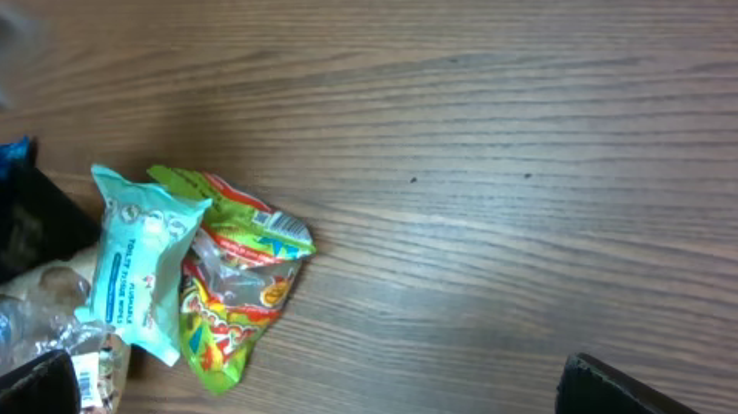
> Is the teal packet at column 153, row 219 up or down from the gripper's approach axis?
down
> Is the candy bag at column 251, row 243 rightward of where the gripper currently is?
nope
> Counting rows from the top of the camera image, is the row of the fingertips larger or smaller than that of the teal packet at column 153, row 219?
larger
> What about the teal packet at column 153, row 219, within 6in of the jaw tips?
nope
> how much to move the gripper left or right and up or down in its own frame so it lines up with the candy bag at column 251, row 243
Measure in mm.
left: 45mm; down: 106mm
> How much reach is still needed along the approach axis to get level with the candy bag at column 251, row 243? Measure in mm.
approximately 235mm
